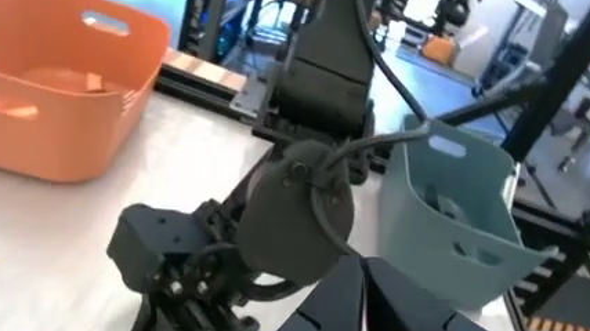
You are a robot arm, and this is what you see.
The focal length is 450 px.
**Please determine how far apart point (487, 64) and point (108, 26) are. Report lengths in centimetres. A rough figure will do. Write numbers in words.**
four hundred twenty-five centimetres

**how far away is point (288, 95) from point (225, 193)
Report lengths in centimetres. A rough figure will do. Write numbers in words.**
thirty centimetres

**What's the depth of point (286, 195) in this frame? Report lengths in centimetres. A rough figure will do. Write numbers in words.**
twenty-four centimetres

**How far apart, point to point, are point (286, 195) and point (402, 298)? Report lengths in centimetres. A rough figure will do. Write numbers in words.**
seventeen centimetres

